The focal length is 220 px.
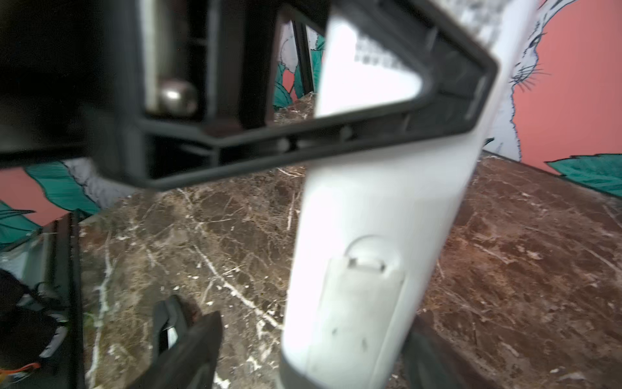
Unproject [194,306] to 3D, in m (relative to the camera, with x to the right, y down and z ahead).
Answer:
(-0.170, 0.146, 0.324)

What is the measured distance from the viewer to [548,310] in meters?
0.254

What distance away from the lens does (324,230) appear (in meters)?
0.070

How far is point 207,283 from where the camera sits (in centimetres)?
34.5

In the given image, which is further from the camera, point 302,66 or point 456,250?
point 302,66

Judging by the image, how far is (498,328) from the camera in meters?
0.251

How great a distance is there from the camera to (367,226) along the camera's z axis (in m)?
0.067

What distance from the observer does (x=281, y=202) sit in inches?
17.02

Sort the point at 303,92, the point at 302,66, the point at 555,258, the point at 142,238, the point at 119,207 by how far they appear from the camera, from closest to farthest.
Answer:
the point at 555,258
the point at 142,238
the point at 119,207
the point at 302,66
the point at 303,92

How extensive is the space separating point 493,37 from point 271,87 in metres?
0.061

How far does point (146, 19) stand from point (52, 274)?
60.5cm

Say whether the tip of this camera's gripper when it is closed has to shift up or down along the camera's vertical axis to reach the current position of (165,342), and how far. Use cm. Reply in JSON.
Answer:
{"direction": "down", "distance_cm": 11.6}

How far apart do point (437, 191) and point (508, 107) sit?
1.646 ft

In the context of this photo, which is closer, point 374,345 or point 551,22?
point 374,345

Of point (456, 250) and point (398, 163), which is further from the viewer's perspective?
point (456, 250)

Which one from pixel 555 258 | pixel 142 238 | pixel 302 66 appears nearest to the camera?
pixel 555 258

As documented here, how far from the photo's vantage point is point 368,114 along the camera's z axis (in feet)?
0.173

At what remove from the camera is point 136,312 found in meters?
0.333

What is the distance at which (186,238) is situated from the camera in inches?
16.21

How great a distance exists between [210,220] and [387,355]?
1.362 ft

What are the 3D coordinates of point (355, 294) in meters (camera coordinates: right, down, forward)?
(0.016, 0.030, 0.075)

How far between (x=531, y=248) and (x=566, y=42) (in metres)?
0.287

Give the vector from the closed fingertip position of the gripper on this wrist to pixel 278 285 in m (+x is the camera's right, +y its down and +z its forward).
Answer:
(-0.043, 0.067, 0.231)

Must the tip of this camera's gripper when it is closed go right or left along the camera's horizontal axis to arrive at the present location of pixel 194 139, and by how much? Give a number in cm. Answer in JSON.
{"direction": "left", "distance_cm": 2.4}

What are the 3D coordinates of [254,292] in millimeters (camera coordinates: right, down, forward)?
(-79, 127, 323)

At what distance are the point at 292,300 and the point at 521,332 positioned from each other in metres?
0.311

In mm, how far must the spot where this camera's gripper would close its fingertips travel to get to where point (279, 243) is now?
282
